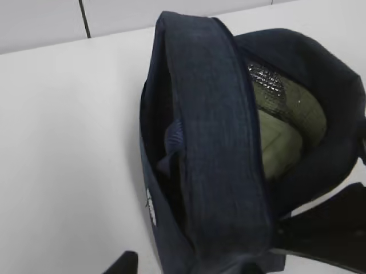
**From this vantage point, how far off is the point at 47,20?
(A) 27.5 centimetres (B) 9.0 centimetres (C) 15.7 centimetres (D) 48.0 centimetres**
D

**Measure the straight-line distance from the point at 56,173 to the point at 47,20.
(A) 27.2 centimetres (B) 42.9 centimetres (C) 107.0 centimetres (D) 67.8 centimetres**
A

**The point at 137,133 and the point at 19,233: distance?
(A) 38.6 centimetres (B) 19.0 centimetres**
B

